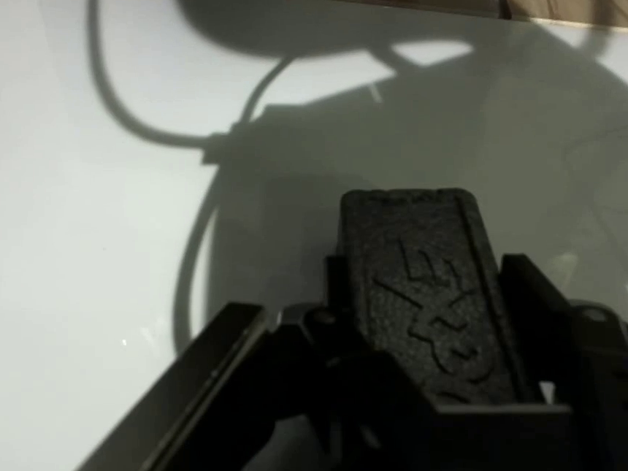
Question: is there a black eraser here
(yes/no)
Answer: Yes.

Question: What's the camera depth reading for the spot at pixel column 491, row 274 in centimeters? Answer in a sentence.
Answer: That's 15.9 centimeters.

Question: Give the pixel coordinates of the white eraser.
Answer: No white eraser in view, so I can't say.

